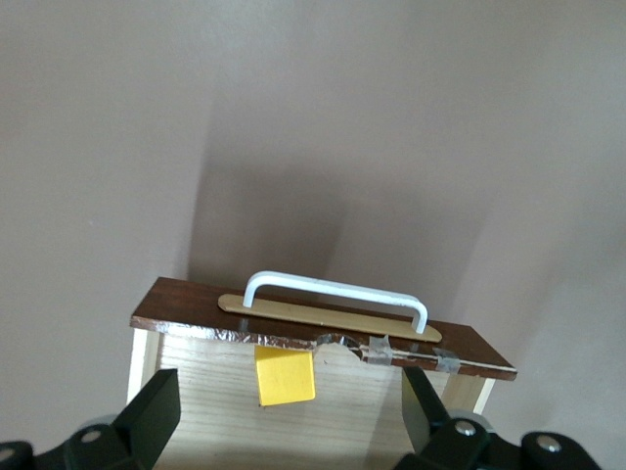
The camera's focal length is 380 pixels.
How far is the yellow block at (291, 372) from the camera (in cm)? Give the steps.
Actual size: about 4.7 cm
Edge pixels: (257, 376), (313, 371)
Size in the image = sqrt((313 - 257)^2 + (376 - 371)^2) = 56 px
Distance from the camera = focal length * actual size / size in the image = 380 * 4.7 / 56 = 31.9 cm
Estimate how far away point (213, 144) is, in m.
0.41
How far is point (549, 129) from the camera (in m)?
0.45
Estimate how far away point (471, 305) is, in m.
0.52
